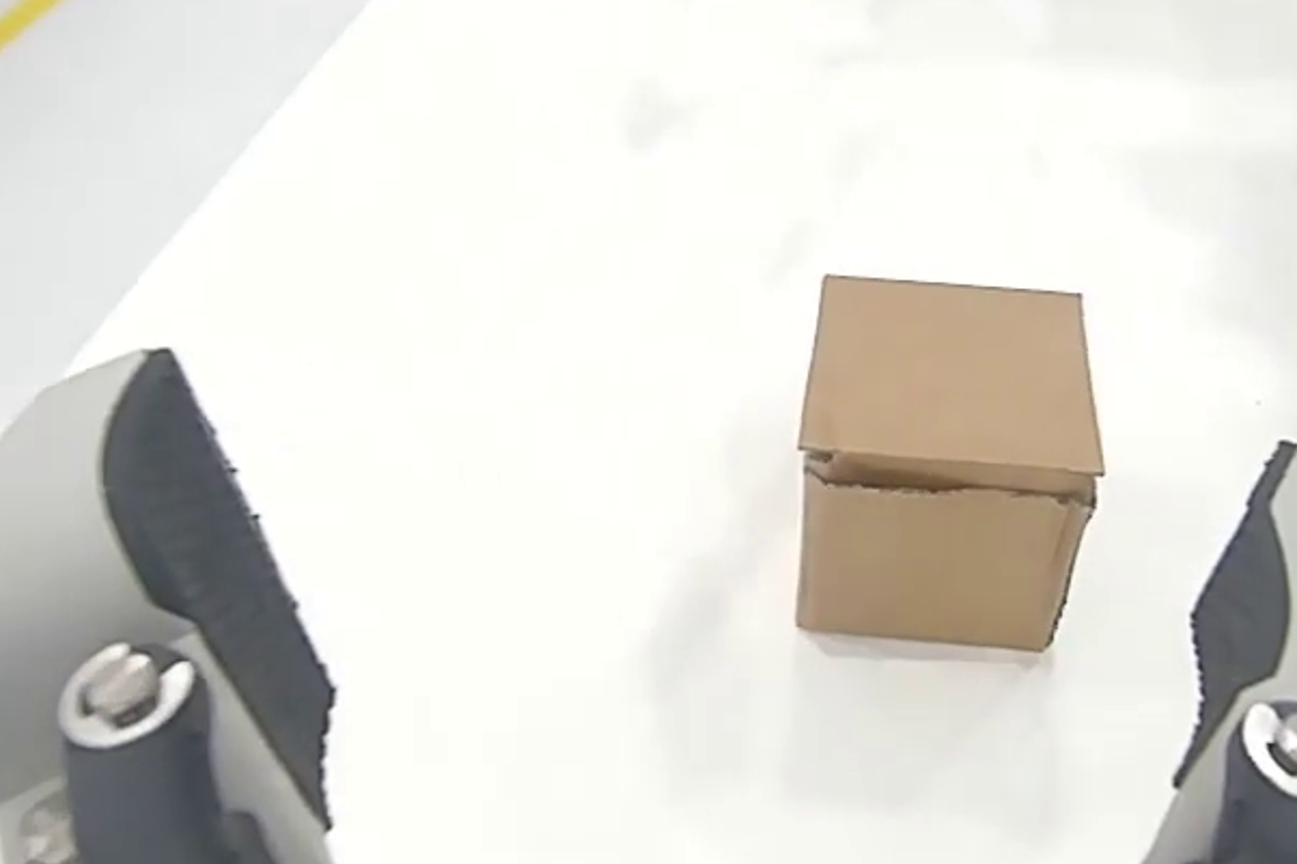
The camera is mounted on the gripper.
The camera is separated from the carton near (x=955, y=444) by 273 millimeters.
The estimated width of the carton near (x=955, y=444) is 78 millimeters.
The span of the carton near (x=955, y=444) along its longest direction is 112 millimeters.
